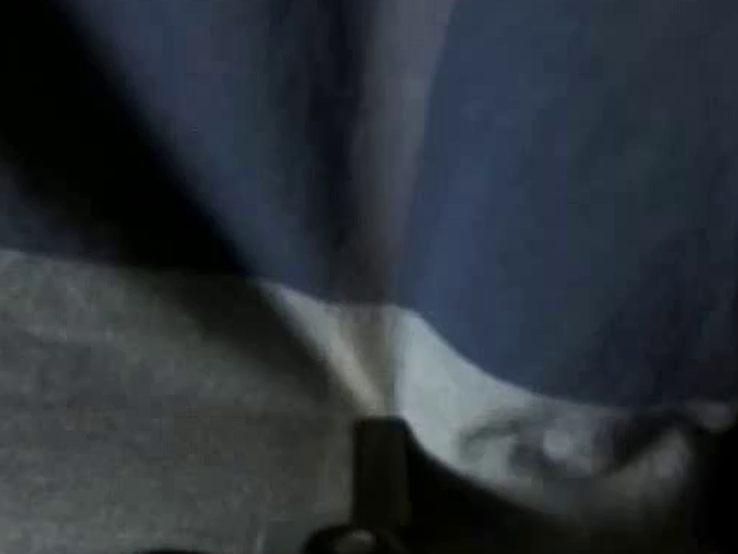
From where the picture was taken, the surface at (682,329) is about 15 cm away.
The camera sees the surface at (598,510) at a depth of 15 cm.
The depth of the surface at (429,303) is 14 cm.
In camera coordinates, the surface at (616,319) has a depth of 14 cm.
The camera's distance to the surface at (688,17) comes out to 13 cm.
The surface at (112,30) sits 13 cm from the camera.
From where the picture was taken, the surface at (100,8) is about 13 cm away.
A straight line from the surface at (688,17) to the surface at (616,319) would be 4 cm long.
